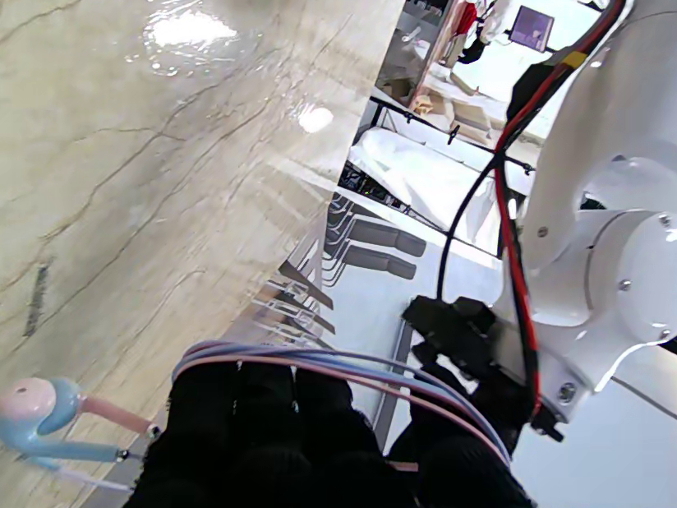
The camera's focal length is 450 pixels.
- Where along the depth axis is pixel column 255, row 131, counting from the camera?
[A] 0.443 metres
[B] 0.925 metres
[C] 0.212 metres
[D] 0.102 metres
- [A] 0.443 metres
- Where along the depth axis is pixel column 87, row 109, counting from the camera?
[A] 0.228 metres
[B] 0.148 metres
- [A] 0.228 metres
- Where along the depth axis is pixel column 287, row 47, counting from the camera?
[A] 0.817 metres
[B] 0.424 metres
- [B] 0.424 metres
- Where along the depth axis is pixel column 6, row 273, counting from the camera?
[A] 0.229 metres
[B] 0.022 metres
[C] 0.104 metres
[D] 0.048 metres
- [A] 0.229 metres
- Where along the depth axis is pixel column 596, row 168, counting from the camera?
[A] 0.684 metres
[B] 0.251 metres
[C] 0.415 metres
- [B] 0.251 metres
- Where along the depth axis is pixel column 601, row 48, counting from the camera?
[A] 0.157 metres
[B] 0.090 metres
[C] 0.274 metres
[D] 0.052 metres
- [C] 0.274 metres
